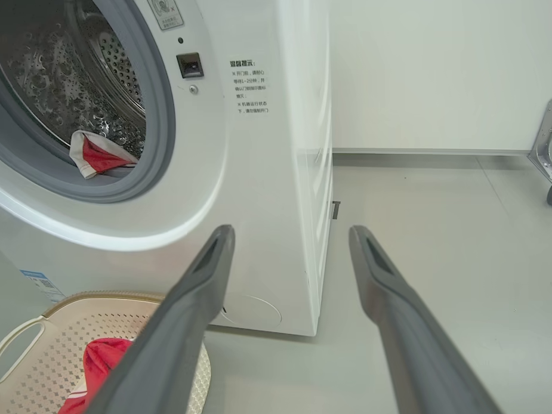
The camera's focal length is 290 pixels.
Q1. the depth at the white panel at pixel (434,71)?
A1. 76.4 cm.

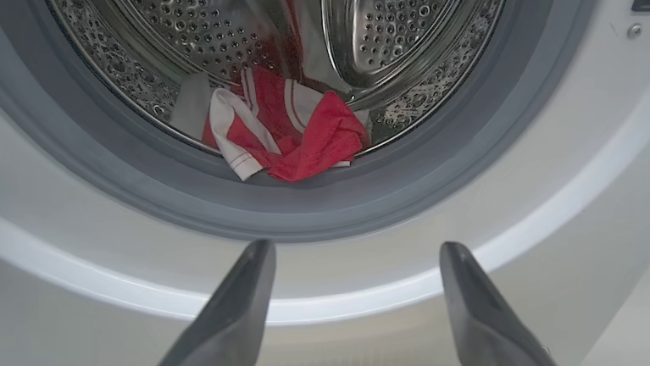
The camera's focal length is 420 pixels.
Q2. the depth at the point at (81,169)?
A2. 25.2 cm.

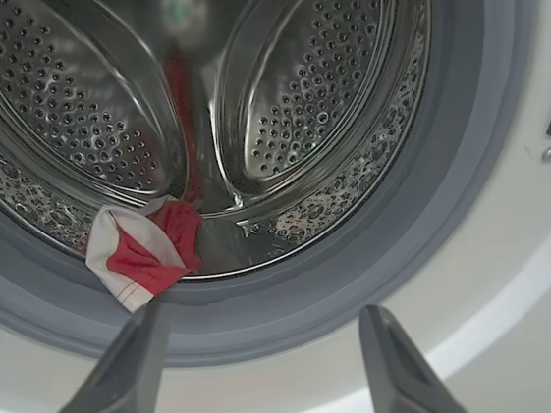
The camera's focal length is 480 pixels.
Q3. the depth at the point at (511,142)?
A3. 25.8 cm.

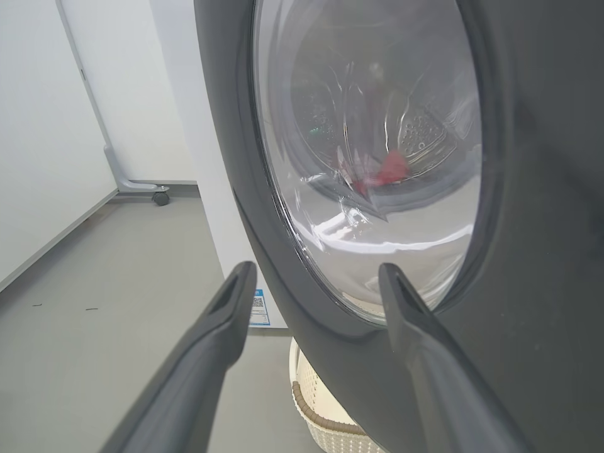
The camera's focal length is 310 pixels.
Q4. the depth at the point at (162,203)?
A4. 126.6 cm.

